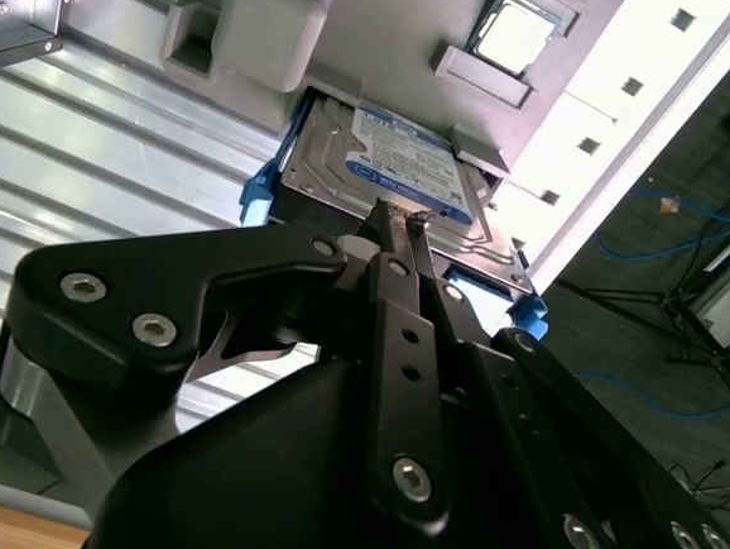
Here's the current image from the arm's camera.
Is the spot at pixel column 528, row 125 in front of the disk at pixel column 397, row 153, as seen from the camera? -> No.
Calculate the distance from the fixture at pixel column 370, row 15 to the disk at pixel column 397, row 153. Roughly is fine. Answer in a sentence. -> The segment joining the fixture at pixel column 370, row 15 and the disk at pixel column 397, row 153 has a length of 9 centimeters.
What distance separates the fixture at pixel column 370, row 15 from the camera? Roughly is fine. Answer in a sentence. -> Measured from the camera, the fixture at pixel column 370, row 15 is 27 centimeters away.
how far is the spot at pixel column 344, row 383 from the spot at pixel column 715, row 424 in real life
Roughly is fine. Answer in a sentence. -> The spot at pixel column 344, row 383 lies at a distance from the spot at pixel column 715, row 424 of about 190 centimeters.
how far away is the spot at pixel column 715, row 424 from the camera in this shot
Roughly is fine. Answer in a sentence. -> The z-distance from the camera to the spot at pixel column 715, row 424 is 157 centimeters.
